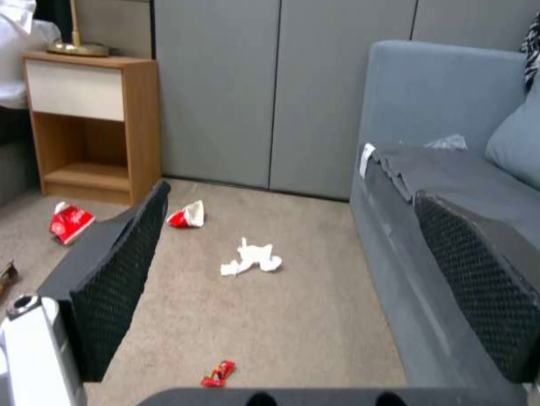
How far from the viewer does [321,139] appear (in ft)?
4.650

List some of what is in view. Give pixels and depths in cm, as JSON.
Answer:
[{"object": "tissue", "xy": [250, 259], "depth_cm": 98.5}]

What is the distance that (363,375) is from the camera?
2.185 feet

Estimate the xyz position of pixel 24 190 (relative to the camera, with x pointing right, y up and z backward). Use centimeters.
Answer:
(-107.6, 4.1, -125.6)

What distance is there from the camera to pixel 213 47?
1.341 metres

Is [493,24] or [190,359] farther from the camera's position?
[493,24]

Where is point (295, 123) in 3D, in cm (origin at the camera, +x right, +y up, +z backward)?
(12.2, 29.0, -140.8)

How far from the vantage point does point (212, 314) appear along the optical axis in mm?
786

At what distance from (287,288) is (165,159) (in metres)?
0.932

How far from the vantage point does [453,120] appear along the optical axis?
1.127m

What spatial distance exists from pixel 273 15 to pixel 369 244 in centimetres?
85.4

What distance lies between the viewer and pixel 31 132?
4.088 feet

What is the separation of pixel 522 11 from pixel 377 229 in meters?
1.015

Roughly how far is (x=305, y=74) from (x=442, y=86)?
1.855ft

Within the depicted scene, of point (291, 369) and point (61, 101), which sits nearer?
point (291, 369)

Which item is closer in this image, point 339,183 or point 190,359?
point 190,359

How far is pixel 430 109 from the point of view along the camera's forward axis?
3.720 feet

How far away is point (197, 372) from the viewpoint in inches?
25.10
